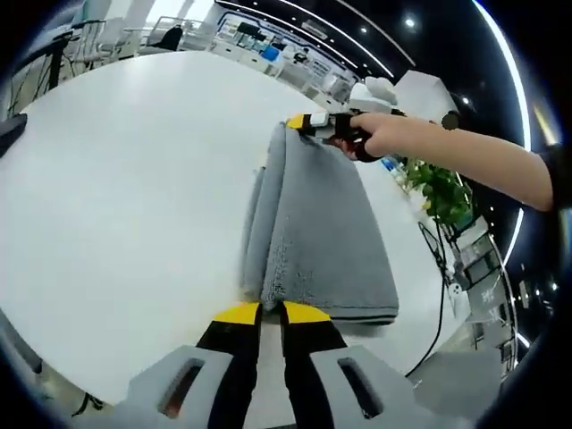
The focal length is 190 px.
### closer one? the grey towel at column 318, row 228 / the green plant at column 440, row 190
The grey towel.

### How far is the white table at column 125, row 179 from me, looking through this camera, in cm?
11.8 centimetres.

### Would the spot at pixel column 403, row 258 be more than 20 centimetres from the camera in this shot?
Yes.

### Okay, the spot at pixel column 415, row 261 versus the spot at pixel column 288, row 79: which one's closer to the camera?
The spot at pixel column 415, row 261.

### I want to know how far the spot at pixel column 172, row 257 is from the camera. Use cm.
11.1 centimetres.

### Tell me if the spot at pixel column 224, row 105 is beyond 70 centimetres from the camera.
No.

